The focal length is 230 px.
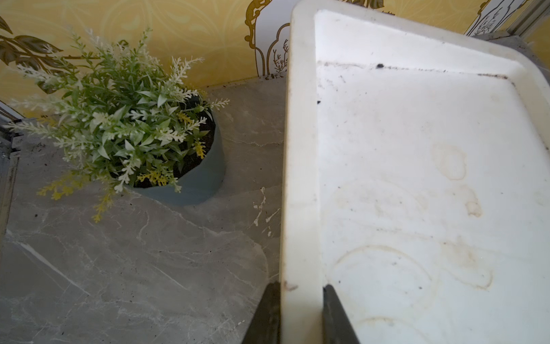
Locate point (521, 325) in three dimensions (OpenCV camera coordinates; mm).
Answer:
(124, 72, 103)

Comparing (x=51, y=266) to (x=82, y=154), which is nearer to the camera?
(x=82, y=154)

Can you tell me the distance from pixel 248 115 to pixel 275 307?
0.377 metres

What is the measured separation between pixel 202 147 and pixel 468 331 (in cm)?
23.2

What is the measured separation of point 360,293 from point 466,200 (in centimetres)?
8.5

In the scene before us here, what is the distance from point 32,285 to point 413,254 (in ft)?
1.465

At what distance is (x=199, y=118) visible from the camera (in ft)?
0.856

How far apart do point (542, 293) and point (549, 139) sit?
105 millimetres

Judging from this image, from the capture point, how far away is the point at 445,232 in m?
0.117

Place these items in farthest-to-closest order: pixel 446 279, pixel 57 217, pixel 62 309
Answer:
pixel 57 217, pixel 62 309, pixel 446 279

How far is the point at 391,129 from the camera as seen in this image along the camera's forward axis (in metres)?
0.139

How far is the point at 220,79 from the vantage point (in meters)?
0.460

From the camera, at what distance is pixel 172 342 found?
29.9 cm

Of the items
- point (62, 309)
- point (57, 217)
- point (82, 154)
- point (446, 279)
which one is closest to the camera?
point (446, 279)

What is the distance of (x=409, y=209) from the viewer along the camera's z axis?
0.121m

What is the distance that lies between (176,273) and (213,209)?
9.2 cm

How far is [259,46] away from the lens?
0.430m

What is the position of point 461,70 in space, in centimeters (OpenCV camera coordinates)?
(14.5, -7.4, 16.3)

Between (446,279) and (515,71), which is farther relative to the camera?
(515,71)

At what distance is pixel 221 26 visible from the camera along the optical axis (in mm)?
391

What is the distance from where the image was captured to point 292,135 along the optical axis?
106mm

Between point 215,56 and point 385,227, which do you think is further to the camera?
point 215,56

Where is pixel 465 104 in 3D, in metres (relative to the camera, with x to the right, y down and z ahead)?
(0.140, -0.046, 0.153)
